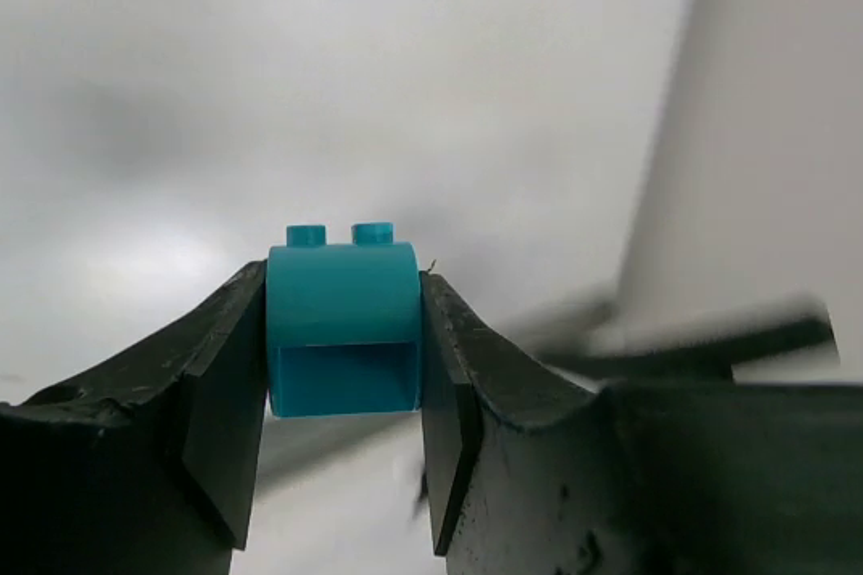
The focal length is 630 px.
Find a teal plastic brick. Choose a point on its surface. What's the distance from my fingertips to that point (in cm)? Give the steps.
Where the fingertips would meet: pixel (344, 283), depth ~ 14.9 cm
Teal plastic brick: pixel (343, 303), depth ~ 12.9 cm
Forward = object depth - fingertip depth = 12.9 - 14.9 = -2.0 cm
Right of the fingertips ~ 0.1 cm
Down from the fingertips ~ 0.2 cm
Straight-line distance = sqrt(forward**2 + right**2 + down**2) = sqrt((-2.0)**2 + 0.1**2 + 0.2**2) = 2.0 cm
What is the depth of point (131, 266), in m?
0.357
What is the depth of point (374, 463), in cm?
56.1
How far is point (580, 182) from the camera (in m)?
0.661
